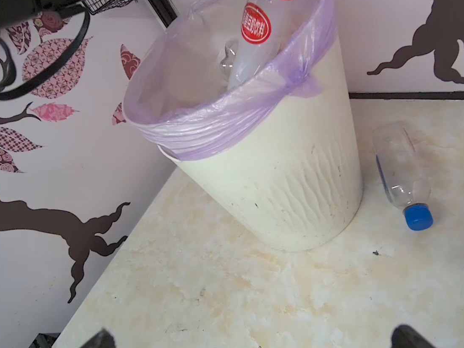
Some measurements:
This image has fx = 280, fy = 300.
Prompt: In a re-render with exponential distance fog, which would show weaker contrast, the blue cap at (417, 211) or the pale lilac bag liner?
Response: the blue cap

Prompt: Suppose a gust pushed the blue cap at (417, 211) rightward in the camera's view. Would that bring it nearer to the pale lilac bag liner side to side?
Response: no

Prompt: Relative to the blue cap at (417, 211), does the pale lilac bag liner belong to the background or the foreground of the shot?
Response: the foreground

Prompt: If this picture were rotated 180 degrees, would the blue cap at (417, 211) end up to the right or left of the pale lilac bag liner?
Response: left

Prompt: With y pointing up, when moving the mouse from the pale lilac bag liner to the blue-capped bottle at (406, 184), is the vertical offset negative or positive?
Response: negative

